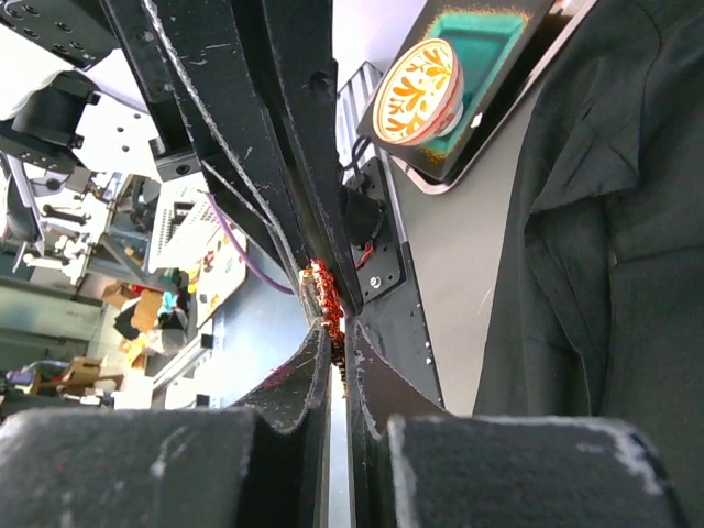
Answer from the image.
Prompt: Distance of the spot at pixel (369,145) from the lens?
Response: About 61.3 centimetres

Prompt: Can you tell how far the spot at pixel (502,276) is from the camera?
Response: About 37.9 centimetres

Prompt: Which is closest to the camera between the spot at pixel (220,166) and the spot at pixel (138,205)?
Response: The spot at pixel (220,166)

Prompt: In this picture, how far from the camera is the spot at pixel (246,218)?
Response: About 17.8 centimetres

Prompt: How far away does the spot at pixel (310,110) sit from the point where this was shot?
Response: About 13.7 centimetres

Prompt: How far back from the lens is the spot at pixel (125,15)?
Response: About 12.1 centimetres

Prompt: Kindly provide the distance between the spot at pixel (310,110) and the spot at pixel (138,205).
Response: About 313.3 centimetres

